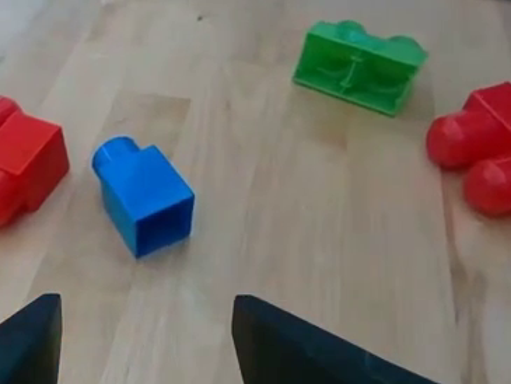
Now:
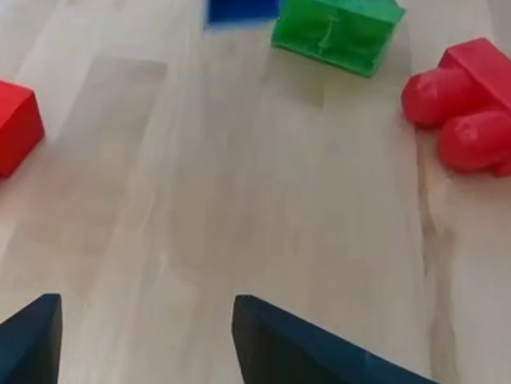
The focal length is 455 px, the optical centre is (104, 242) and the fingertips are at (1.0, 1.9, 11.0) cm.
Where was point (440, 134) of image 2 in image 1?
[466, 176]
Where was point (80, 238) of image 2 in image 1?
[106, 275]
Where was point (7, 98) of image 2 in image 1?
[35, 134]
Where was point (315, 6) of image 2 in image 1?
[337, 47]
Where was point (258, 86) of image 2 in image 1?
[280, 123]
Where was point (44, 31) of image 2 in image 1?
[67, 65]
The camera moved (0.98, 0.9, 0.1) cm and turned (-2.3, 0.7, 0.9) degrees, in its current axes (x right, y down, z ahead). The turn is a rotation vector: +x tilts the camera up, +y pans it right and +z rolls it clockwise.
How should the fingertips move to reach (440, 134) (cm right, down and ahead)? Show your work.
In image 1: (466, 176)
Lens distortion: small
Without the rotation = (466, 176) rotated by (2.3, -0.7, -0.9) degrees = (458, 152)
Shift in x = 458 − 440 = 18 px
Pixels from centre = 458 − 104 = 354 px
Depth = (focal length × move right − pixels from centre × move ahead) / shift = (455 × 0.98 − 354 × 0.1) / 18 = (445.9 − 35.4) / 18 = 410.5 / 18 = 22.8 cm
Right of the camera ≈ 17.1 cm
Down from the camera ≈ -5.5 cm
Offset = (right, down, depth) − fingertips = (17.1, -5.5, 22.8) − (1.0, 1.9, 11.0) = (16.1, -7.4, 11.8) cm
Would the fingertips close on that exact spot? no
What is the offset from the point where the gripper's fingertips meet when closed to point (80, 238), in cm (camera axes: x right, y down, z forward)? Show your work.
In image 1: (106, 275)
Lens distortion: small
Without the rotation = (106, 275) rotated by (2.3, -0.7, -0.9) degrees = (101, 257)
Shift in x = 101 − 80 = 21 px
Pixels from centre = 101 − 104 = -3 px
Depth = (focal length × move right − pixels from centre × move ahead) / shift = (455 × 0.98 − (-3) × 0.1) / 21 = (445.9 − (-0.3)) / 21 = 446.2 / 21 = 21.2 cm
Right of the camera = (x − centre x) × depth / focal length = (80 − 104) × 21.2 / 455 = -1.1 cm
Down from the camera = (y − centre y) × depth / focal length = (238 − 242) × 21.2 / 455 = -0.2 cm
Offset = (right, down, depth) − fingertips = (-1.1, -0.2, 21.2) − (1.0, 1.9, 11.0) = (-2.1, -2.1, 10.2) cm
Would the fingertips close on that exact spot? no
